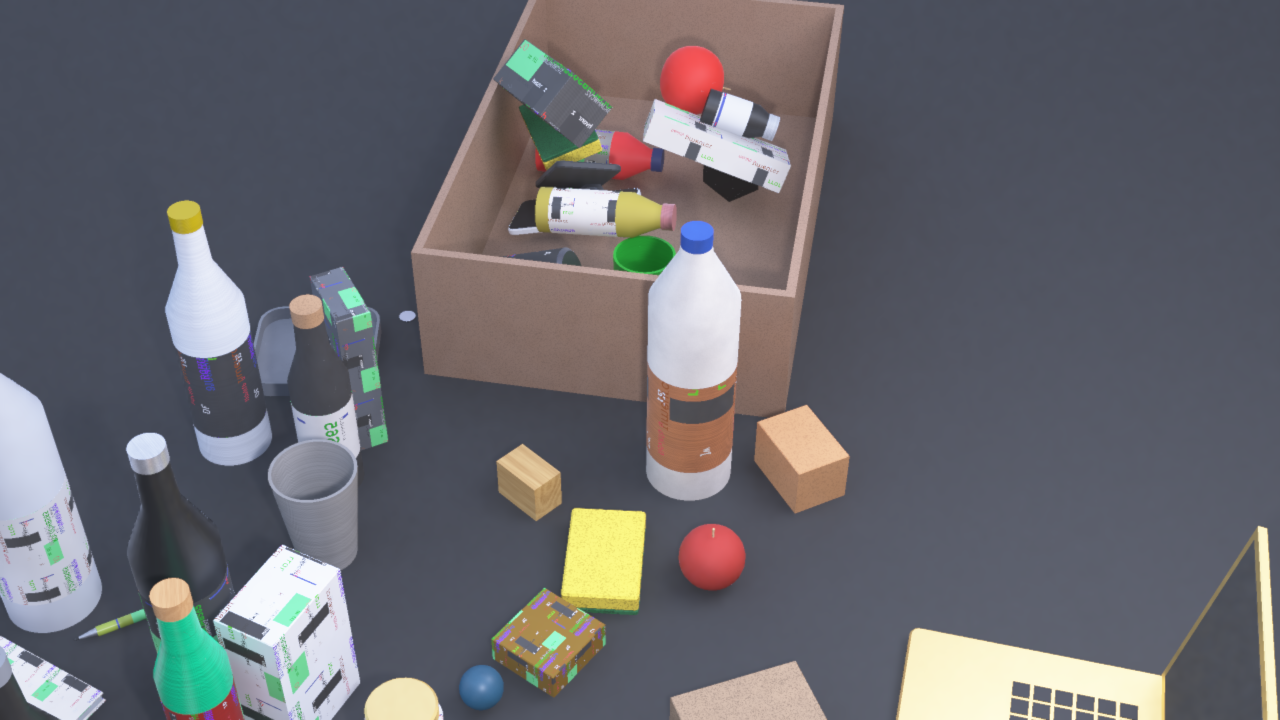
From the lens, the phone near (577, 174) is about 1.88 m away.
Along the camera's viewing axis, the bottle near (214, 348) is 1.56 m out.
The camera sees the box near (353, 350) at a depth of 1.60 m.
Along the camera's viewing axis, point (650, 421) is 1.60 m out.
Of point (345, 142) and point (47, 665), the camera is farther from point (345, 142).
Looking at point (745, 692) and point (617, 115), what sits nearer the lens is point (745, 692).
In this image, the depth of point (867, 44) is roughly 2.31 m.
Straight-line distance, the bottle near (214, 348) to the phone near (577, 174): 0.51 m.
